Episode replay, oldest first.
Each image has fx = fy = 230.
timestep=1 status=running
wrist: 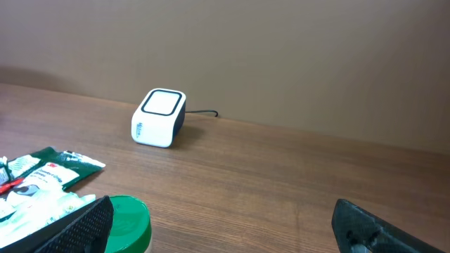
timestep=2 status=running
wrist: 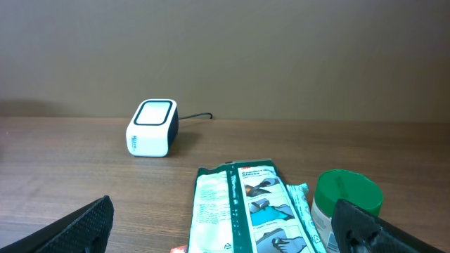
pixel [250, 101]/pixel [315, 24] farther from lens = pixel [250, 101]
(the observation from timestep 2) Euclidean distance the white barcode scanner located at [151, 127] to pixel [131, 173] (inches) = 3.8
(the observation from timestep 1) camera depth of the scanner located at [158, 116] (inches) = 18.2
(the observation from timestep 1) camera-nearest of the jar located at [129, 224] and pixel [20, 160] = jar located at [129, 224]
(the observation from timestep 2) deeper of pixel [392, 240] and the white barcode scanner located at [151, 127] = white barcode scanner located at [151, 127]
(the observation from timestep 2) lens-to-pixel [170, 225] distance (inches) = 12.4
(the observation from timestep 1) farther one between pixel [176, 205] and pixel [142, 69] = pixel [142, 69]
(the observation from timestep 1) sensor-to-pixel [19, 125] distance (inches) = 19.5
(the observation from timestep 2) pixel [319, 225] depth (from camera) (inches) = 10.1
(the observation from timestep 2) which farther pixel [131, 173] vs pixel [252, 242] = pixel [131, 173]
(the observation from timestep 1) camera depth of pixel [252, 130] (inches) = 23.0
